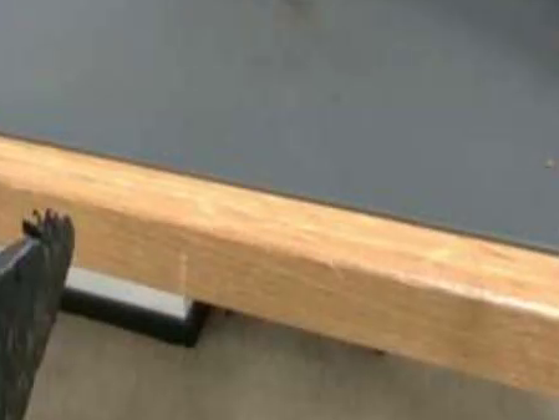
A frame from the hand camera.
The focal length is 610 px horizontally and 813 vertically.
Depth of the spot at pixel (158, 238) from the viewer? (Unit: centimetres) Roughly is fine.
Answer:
19 centimetres.
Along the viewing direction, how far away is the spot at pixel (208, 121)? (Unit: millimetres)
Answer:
224 millimetres.
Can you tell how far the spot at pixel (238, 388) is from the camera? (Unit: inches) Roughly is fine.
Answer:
47 inches.
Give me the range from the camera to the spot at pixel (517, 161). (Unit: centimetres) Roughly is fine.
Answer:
21 centimetres.
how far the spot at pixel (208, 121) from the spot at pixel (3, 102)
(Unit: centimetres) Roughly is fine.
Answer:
8 centimetres.
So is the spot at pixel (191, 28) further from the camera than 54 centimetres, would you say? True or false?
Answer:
False.
